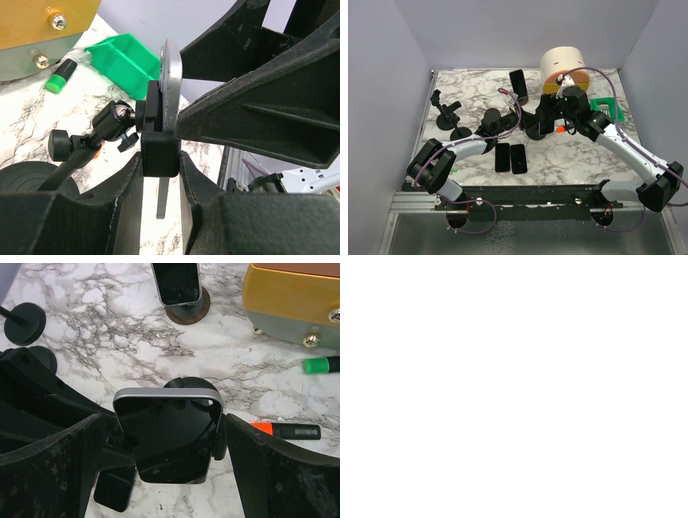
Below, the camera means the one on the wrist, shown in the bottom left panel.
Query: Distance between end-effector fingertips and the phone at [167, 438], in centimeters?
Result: 1.8 centimeters
